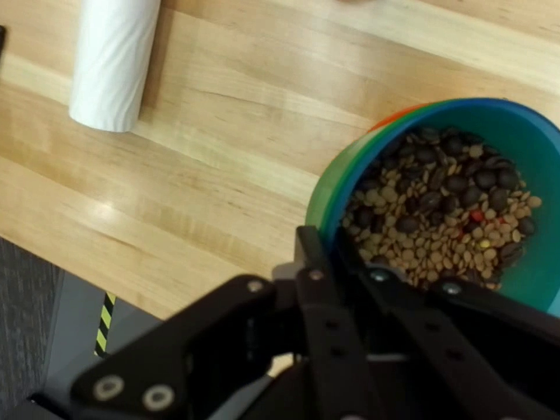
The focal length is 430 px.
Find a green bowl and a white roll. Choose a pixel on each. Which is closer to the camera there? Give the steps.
Green bowl: at (543, 280), depth ≈ 18.7 cm
White roll: at (118, 21), depth ≈ 29.8 cm
Comparison: 18.7 < 29.8
Answer: green bowl
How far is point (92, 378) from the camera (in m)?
0.085
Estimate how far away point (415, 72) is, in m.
0.284
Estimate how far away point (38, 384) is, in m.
1.976
